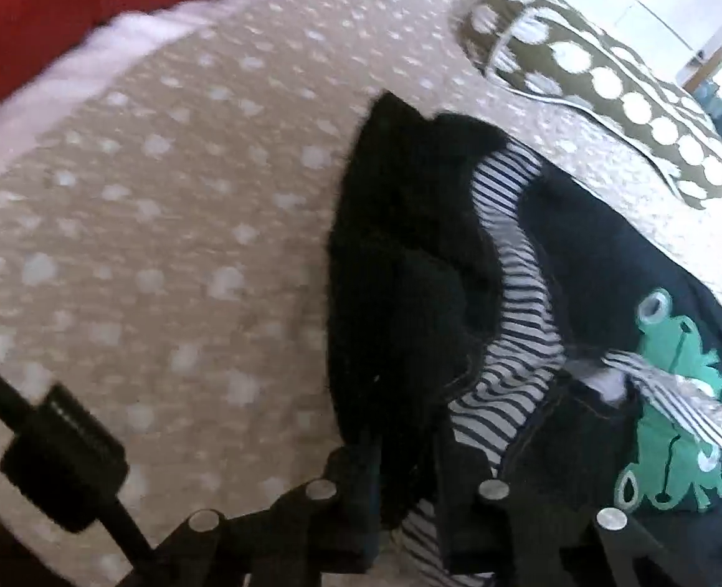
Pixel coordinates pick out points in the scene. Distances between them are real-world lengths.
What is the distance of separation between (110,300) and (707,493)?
39.3cm

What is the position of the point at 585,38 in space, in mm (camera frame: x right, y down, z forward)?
(209, -258, 266)

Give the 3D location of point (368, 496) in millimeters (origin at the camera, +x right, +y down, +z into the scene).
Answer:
(1, 44, 76)

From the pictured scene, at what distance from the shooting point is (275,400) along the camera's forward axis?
0.473 ft

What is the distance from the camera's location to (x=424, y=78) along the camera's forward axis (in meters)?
0.295

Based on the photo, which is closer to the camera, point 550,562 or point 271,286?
point 550,562

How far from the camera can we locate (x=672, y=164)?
0.336 meters

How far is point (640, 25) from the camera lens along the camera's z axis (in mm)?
1185

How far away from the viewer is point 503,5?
0.926 feet

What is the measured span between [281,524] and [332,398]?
0.083m

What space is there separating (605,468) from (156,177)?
28.6 centimetres

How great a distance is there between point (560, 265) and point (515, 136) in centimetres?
14.4

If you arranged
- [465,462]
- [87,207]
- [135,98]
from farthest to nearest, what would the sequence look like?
[135,98], [87,207], [465,462]

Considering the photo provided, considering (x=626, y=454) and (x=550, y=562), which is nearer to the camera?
(x=550, y=562)

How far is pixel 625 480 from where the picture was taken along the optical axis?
162mm

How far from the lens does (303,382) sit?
0.495ft

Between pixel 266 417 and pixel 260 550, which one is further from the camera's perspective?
pixel 266 417

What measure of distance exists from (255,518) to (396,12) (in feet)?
1.606

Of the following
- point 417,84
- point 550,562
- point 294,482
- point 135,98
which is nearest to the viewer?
point 550,562

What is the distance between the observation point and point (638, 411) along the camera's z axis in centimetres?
18.1

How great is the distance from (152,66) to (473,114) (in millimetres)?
253

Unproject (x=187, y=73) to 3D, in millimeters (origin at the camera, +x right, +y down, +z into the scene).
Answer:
(-121, -149, 210)

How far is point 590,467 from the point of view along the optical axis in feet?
0.521
